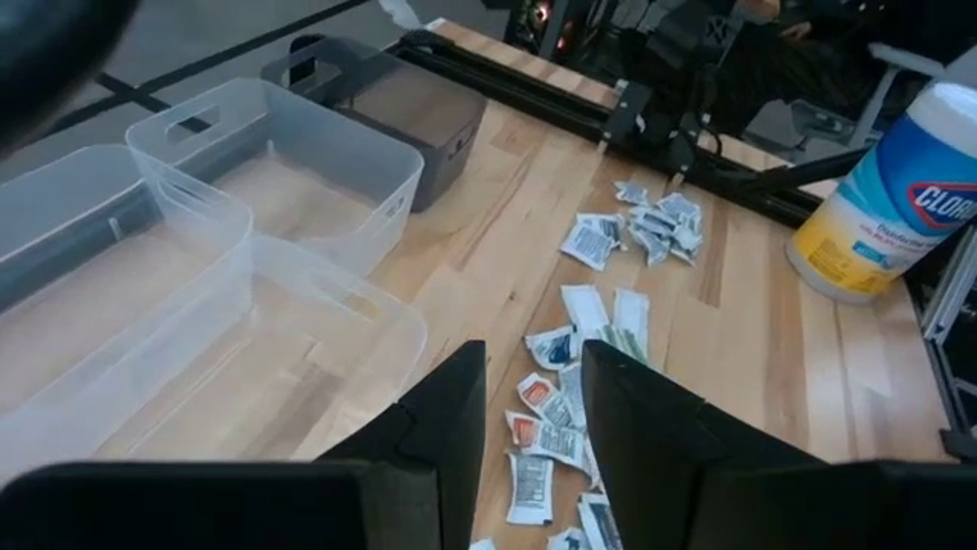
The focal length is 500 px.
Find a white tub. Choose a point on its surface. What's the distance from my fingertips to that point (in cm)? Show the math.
Where the fingertips would meet: at (537, 366), depth ≈ 11.0 cm
White tub: at (893, 193), depth ≈ 47.0 cm
Forward = object depth − fingertip depth = 47.0 − 11.0 = 36.0 cm
Right of the fingertips ≈ 37.6 cm
Down from the fingertips ≈ -10.2 cm
Straight-line distance = √(forward² + right² + down²) = √(36.0² + 37.6² + (-10.2)²) = 53.0 cm
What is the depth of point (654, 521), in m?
0.071
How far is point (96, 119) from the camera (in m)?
1.701
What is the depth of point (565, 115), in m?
0.670
